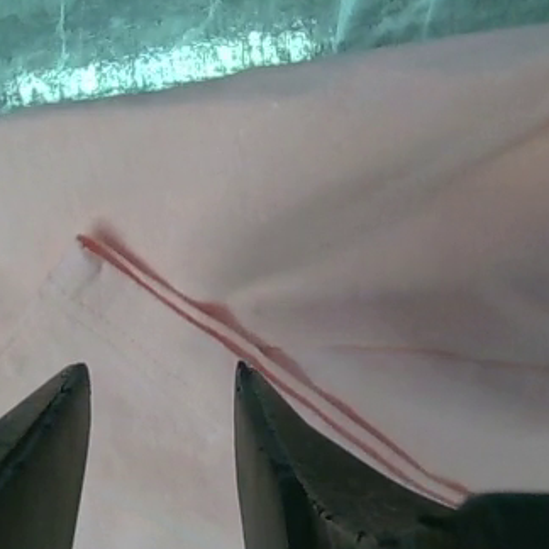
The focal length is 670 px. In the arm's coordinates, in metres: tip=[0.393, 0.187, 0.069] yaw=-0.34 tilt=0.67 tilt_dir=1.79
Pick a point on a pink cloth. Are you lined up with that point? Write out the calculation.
Pink cloth: pixel (449, 236)
Going straight down, the gripper lands at: (236, 312)
Gap right in the image: about 0.055 m
Gap up in the image: about 0.027 m
Image right, in the arm's axes = (cos(yaw), sin(yaw)) = (cos(-0.34), sin(-0.34)) = (0.943, -0.333)
Image up, in the arm's axes = (-sin(yaw), cos(yaw)) = (0.333, 0.943)
Move = gap right * image right + gap up * image up = 0.055 * (0.943, -0.333) + 0.027 * (0.333, 0.943) = (0.061, 0.007) m
New position = tip + move = (0.393, 0.187) + (0.061, 0.007) = (0.454, 0.194) m
Length of the move = sqrt(0.061^2 + 0.007^2) = 0.061 m
Lined up (within 0.02 m)? 0.061 >= 0.02, so no
